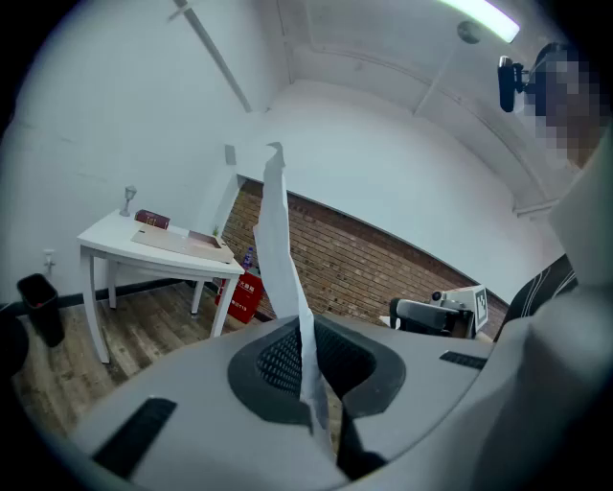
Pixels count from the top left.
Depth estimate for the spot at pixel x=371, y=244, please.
133.9 cm
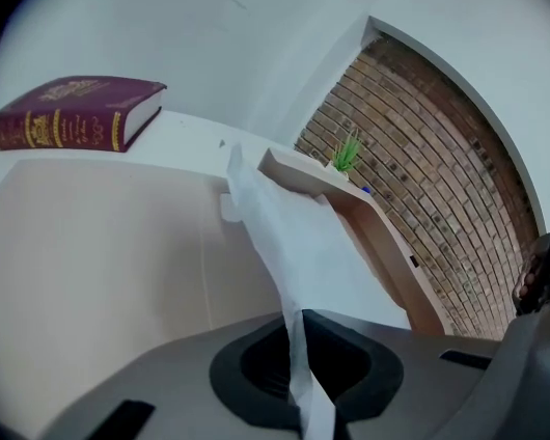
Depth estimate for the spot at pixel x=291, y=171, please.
16.2 cm
